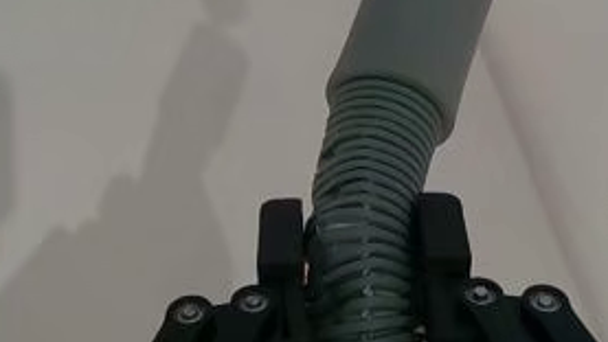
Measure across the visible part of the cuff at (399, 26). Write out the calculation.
Real size ≈ 2.6 cm
Opposite edges: (359, 11), (473, 56)
Apparent size = √((473 - 359)² + (56 - 11)²) = 123 px
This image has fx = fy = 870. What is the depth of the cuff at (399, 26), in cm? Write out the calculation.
Distance from the camera = focal length · real size / apparent size = 870 · 2.6 / 123 = 18.4 cm
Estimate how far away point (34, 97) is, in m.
0.270
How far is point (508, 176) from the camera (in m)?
0.400
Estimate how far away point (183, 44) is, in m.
0.312
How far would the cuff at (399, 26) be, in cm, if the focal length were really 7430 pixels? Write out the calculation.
Distance from the camera = focal length · real size / apparent size = 7430 · 2.6 / 123 = 157.1 cm
